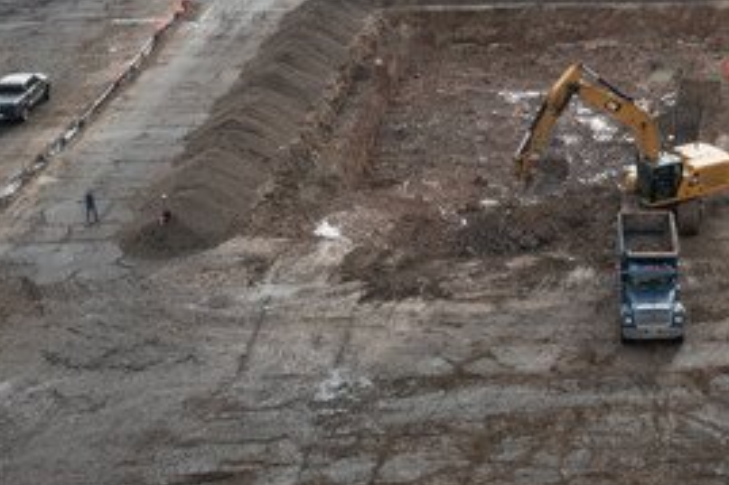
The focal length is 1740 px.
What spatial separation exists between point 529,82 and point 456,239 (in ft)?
49.8

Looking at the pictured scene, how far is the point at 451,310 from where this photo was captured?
3853 centimetres

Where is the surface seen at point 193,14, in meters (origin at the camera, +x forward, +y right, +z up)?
(62.78, -6.03, 8.10)

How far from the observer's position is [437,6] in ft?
204

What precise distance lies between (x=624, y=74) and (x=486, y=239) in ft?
49.4

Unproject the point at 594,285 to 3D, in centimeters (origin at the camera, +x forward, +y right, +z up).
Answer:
(3941, 524, -99)

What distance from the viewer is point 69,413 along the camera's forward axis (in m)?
34.9

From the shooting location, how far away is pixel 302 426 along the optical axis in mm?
33809

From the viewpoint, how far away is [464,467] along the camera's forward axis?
32.0 metres

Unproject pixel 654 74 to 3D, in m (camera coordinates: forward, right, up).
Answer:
(55.19, 9.26, 5.38)

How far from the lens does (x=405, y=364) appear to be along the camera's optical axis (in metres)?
36.2

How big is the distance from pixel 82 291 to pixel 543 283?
10.5 m

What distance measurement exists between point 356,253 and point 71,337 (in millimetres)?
7304

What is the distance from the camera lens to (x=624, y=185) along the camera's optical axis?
44.4m

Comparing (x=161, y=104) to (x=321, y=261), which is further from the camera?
(x=161, y=104)

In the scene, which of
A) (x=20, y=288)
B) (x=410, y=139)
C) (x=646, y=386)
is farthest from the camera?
(x=410, y=139)

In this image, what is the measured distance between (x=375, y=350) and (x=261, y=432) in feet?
13.3

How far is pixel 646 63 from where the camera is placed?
185 ft

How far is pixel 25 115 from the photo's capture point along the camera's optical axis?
5310 cm

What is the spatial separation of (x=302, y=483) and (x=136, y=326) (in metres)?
8.16

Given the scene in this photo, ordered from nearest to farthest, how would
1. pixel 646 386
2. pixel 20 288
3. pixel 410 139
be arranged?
pixel 646 386, pixel 20 288, pixel 410 139

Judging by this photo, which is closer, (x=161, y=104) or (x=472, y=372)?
(x=472, y=372)

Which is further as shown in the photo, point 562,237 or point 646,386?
point 562,237
